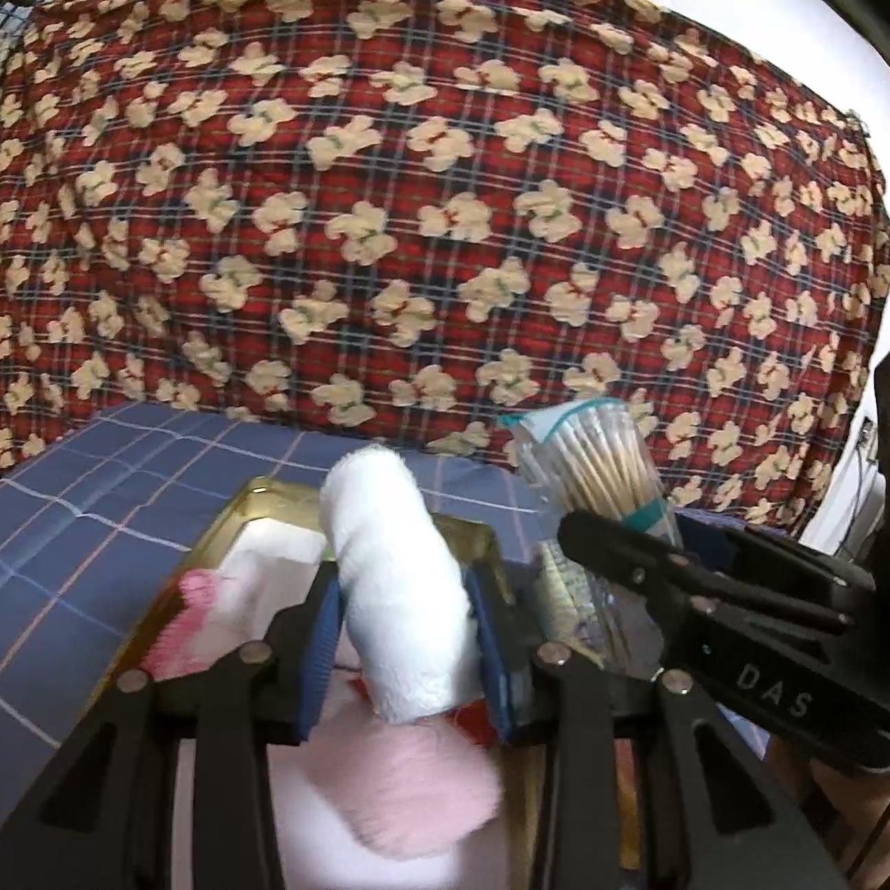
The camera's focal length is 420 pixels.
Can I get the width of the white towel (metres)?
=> 0.030 m
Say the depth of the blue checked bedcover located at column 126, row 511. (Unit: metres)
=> 0.305 m
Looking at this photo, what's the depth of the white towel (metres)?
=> 0.093 m
